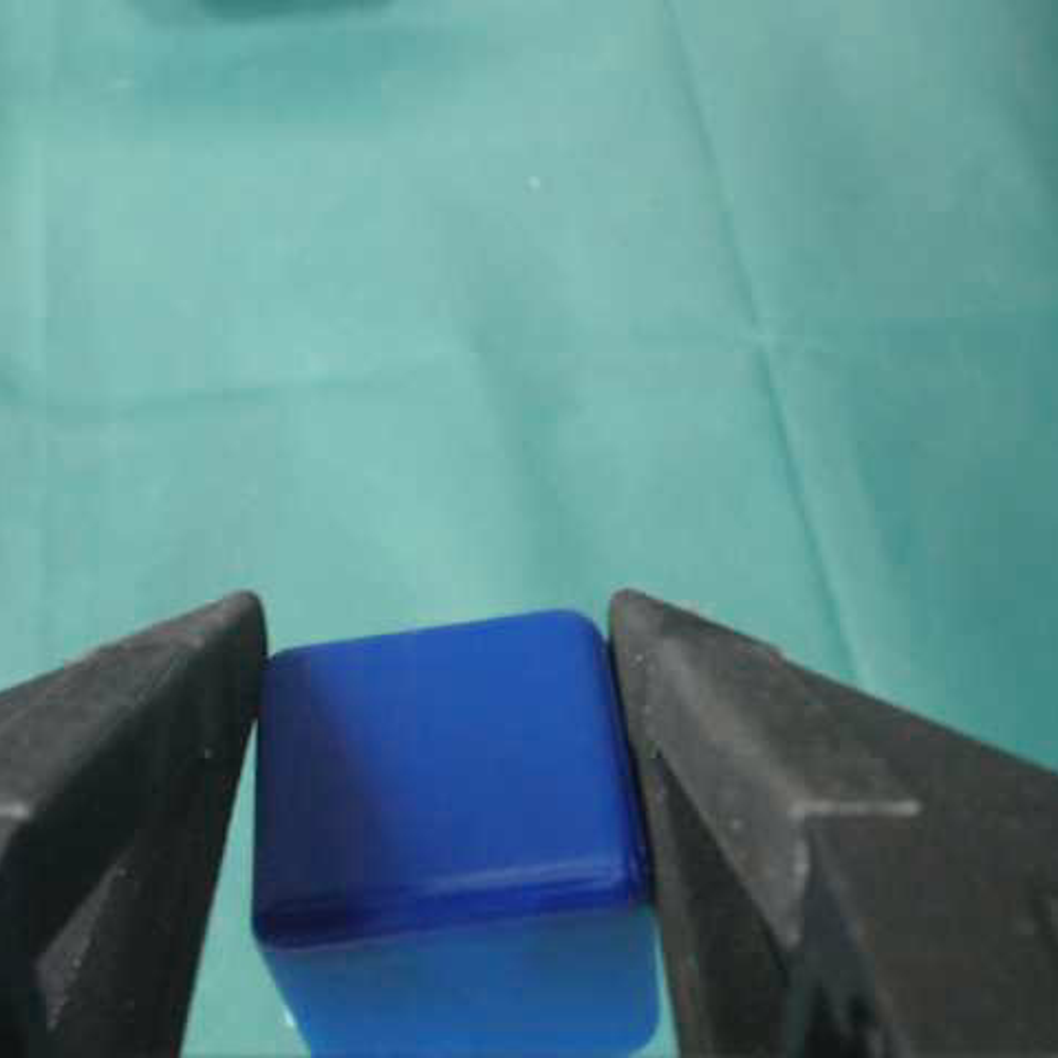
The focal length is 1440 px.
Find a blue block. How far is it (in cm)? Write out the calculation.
Position in the image: (455, 805)
Edge pixels: (254, 874), (639, 827)
Size in the image = √((639 - 254)² + (874 - 827)²) = 388 px
Real size ≈ 3.4 cm
Depth = focal length × real size / size in the image = 1440 × 3.4 / 388 = 12.6 cm
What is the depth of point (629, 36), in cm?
50.1
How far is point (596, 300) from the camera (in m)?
0.463
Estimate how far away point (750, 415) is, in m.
0.449
